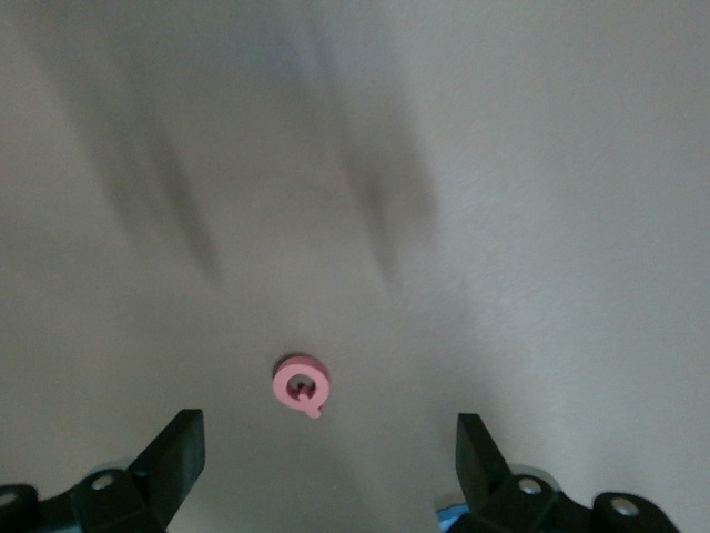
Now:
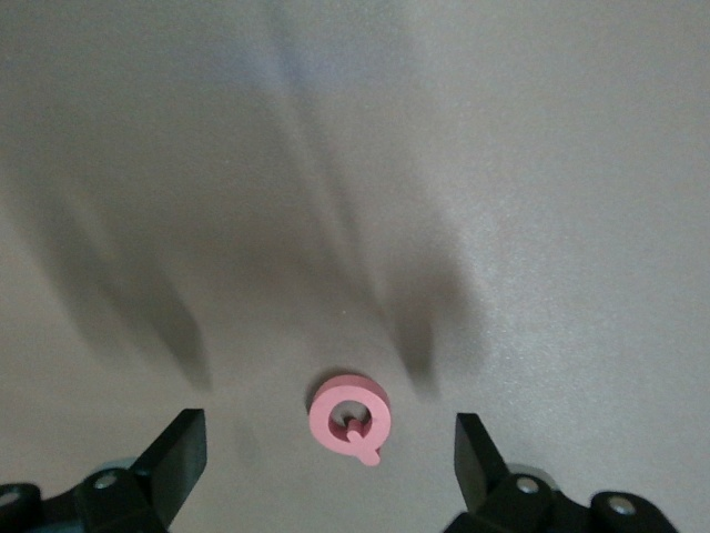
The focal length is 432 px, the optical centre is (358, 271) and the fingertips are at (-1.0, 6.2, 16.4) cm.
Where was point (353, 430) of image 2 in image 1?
[303, 394]
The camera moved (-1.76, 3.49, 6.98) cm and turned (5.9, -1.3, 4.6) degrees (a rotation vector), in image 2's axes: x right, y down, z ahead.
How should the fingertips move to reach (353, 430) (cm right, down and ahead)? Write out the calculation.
In image 1: (303, 394)
Lens distortion: small
Corrected for the turn = (303, 394) rotated by (-5.9, 1.3, -4.6) degrees = (323, 447)
Shift in x = 323 - 353 = -30 px
Pixels from centre = 323 - 358 = -35 px
Depth = (focal length * move right - pixels from centre * move ahead) / shift = (432 * (-1.76) - (-35) * 6.98) / (-30) = (-760.32 - (-244.3)) / (-30) = -516.02 / (-30) = 17.2 cm
Right of the camera = (x - centre x) * depth / focal length = (353 - 358) * 17.2 / 432 = -0.2 cm
Down from the camera = (y - centre y) * depth / focal length = (430 - 271) * 17.2 / 432 = 6.3 cm
Offset = (right, down, depth) - fingertips = (-0.2, 6.3, 17.2) - (-1.0, 6.2, 16.4) = (0.8, 0.1, 0.8) cm
Would closing now pinch that exact spot? maybe
